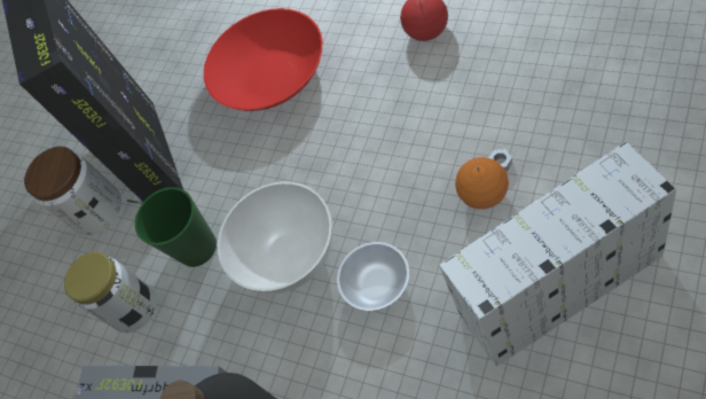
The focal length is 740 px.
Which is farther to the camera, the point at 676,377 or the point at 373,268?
the point at 373,268

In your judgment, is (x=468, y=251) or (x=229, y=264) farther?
(x=229, y=264)

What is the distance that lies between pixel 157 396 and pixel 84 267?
200 mm

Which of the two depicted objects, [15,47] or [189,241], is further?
[189,241]

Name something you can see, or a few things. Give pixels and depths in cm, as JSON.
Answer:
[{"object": "box", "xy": [562, 252], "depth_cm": 69.8}, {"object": "cup", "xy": [170, 221], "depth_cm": 98.3}, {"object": "jar", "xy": [72, 190], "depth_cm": 97.9}]

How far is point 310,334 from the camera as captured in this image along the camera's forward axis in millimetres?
894

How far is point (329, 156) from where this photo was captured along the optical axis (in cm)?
101.7

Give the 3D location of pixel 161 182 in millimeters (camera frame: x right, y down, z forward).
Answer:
(-264, -23, 1012)

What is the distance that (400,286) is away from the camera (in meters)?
0.883

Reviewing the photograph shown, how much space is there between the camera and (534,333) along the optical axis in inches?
31.32

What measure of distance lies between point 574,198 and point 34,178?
69.6 cm

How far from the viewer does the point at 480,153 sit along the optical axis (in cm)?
95.4

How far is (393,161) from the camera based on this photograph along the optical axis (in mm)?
985

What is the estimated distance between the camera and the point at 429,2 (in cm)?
102.2

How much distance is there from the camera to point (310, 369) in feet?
2.860

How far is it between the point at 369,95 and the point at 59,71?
422 millimetres

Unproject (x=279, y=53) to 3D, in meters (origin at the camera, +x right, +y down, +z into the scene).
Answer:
(-0.113, -0.224, 1.133)
